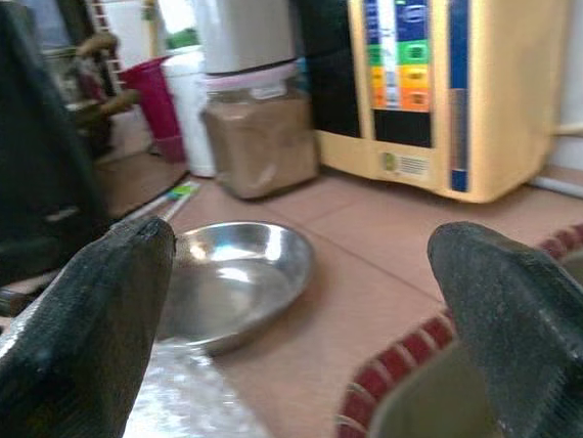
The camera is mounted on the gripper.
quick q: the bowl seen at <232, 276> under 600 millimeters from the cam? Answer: yes
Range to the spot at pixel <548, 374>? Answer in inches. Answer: 2.4 inches
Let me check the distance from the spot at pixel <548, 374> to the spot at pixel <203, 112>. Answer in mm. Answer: 471 millimeters
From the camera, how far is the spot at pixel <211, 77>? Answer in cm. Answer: 46.8 centimeters
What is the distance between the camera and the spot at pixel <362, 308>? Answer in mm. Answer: 284 millimeters
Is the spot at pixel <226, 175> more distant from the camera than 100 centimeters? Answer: no
